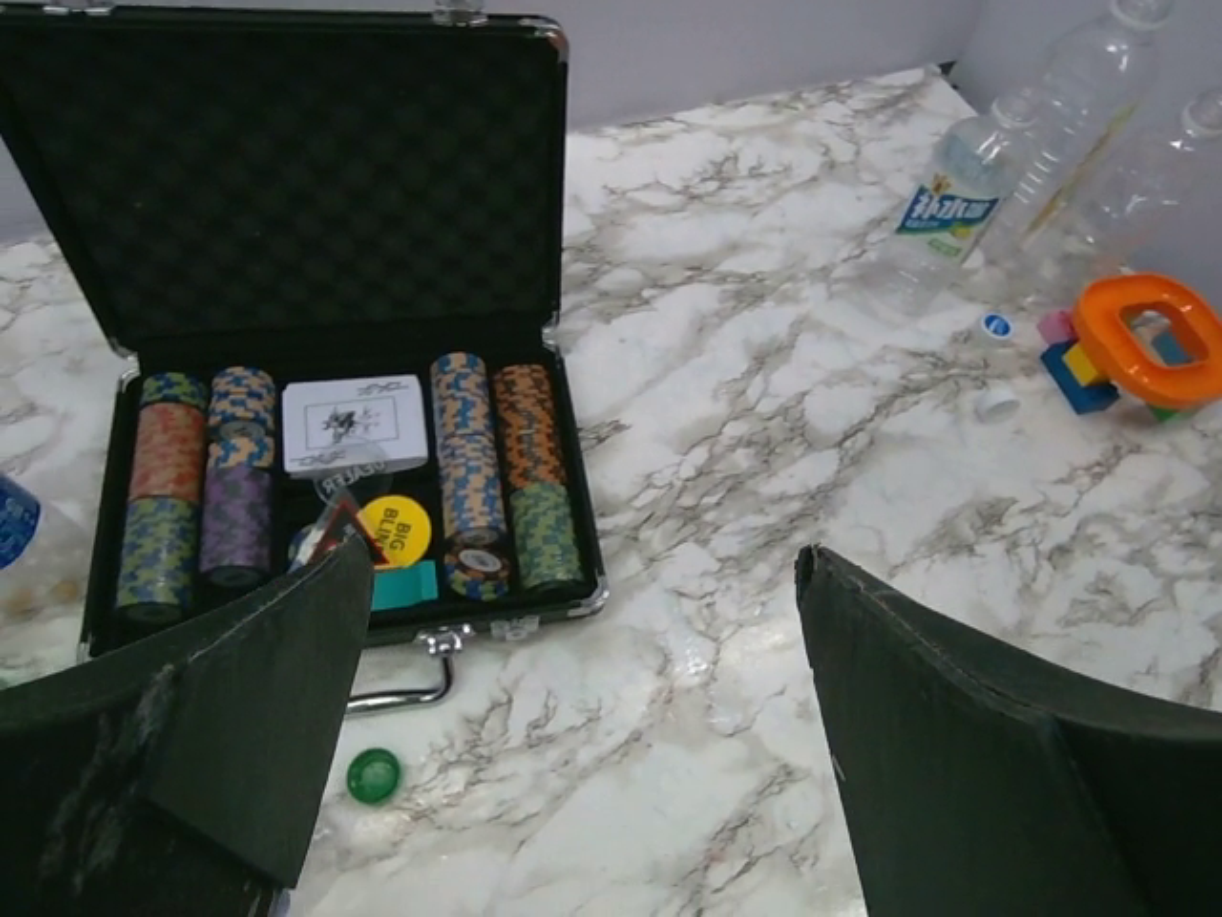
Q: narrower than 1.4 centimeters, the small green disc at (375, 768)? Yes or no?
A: No
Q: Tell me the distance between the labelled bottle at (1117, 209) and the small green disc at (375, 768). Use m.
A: Roughly 0.682 meters
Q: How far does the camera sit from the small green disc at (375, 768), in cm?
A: Roughly 42.3 centimeters
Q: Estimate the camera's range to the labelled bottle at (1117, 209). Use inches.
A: Roughly 23.4 inches
